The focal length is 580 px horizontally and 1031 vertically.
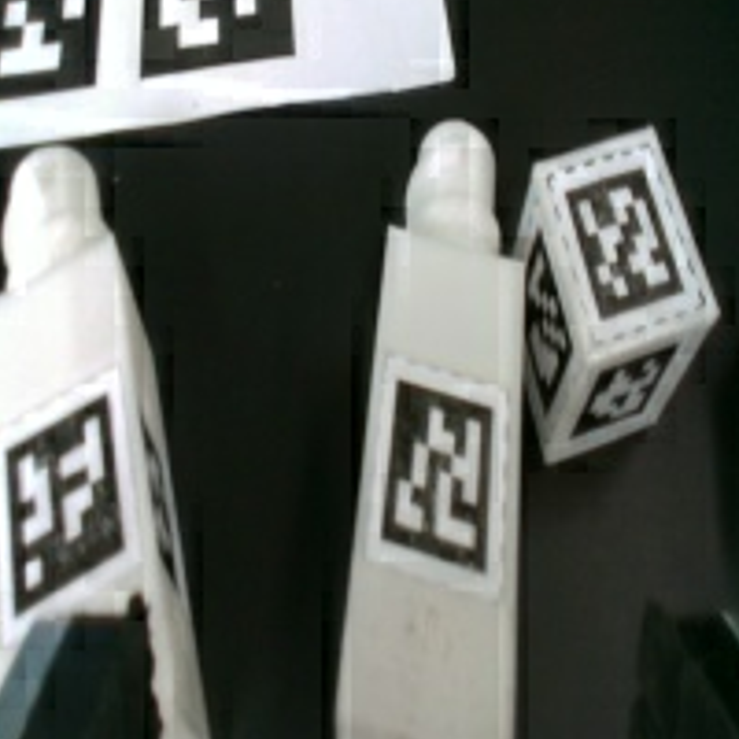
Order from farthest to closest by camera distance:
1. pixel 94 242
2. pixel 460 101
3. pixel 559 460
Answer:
pixel 460 101, pixel 559 460, pixel 94 242

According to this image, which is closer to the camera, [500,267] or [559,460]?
[500,267]

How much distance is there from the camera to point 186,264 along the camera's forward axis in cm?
16.0

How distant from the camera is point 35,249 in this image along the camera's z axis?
130 millimetres

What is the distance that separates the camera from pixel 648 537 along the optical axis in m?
0.144

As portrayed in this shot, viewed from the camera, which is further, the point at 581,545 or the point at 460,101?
the point at 460,101

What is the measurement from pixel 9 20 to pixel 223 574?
128 mm

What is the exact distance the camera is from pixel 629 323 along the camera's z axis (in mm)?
126

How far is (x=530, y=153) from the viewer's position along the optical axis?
176 mm

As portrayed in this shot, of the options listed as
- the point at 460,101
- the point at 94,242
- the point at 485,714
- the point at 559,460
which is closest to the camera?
the point at 485,714

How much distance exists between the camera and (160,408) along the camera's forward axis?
14.8 cm

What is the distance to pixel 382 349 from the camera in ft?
0.400

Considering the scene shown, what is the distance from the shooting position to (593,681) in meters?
0.134

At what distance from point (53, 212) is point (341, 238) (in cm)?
7.2

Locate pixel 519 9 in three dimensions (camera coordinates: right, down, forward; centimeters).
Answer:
(4.9, -6.7, 19.2)

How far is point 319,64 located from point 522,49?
0.065 metres

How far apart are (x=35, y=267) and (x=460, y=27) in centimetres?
13.0

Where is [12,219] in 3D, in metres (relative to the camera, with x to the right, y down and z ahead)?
(-0.084, -0.020, 0.135)

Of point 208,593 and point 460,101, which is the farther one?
point 460,101

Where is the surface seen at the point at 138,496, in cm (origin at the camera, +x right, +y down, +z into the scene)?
(-4.4, 1.4, 11.1)

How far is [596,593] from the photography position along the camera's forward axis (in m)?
0.140

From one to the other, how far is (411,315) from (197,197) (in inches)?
2.96

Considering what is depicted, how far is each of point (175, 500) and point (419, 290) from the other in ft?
0.217
